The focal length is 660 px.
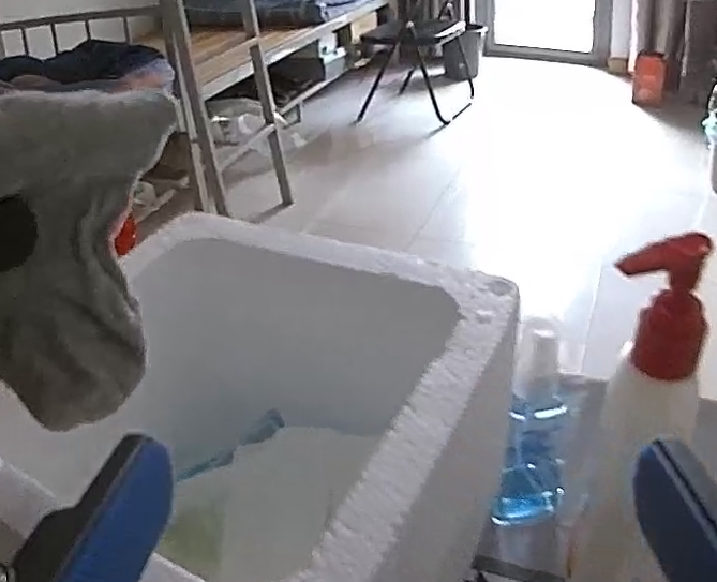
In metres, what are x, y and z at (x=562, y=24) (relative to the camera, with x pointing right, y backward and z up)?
(1.167, -3.449, 1.545)

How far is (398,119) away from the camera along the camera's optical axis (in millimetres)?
2913

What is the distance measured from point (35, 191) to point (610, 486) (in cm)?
22.8

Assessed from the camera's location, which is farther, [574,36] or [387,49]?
[574,36]

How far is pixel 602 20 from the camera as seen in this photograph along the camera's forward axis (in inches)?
130.20

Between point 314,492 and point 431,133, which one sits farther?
point 431,133

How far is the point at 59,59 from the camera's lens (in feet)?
6.022

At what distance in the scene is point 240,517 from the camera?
0.908 feet

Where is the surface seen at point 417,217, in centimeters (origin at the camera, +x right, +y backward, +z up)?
(19.6, -217.3, 24.6)

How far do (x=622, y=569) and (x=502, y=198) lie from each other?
81.71 inches

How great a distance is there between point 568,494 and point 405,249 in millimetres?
1685

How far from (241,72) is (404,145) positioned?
0.765 m

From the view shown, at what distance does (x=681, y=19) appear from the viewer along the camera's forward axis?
9.505ft

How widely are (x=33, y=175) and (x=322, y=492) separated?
18.4 cm

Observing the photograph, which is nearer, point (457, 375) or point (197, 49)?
point (457, 375)

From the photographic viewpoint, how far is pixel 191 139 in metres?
2.051

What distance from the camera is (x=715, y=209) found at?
2121 mm

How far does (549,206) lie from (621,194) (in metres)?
0.303

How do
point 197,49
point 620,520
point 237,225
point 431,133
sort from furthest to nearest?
point 431,133
point 197,49
point 237,225
point 620,520

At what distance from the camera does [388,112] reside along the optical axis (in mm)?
3004

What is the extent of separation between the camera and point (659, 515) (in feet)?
0.323

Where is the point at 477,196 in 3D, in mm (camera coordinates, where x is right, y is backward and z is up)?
(419, -2279, 333)

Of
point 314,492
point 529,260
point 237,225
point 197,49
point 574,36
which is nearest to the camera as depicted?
point 314,492
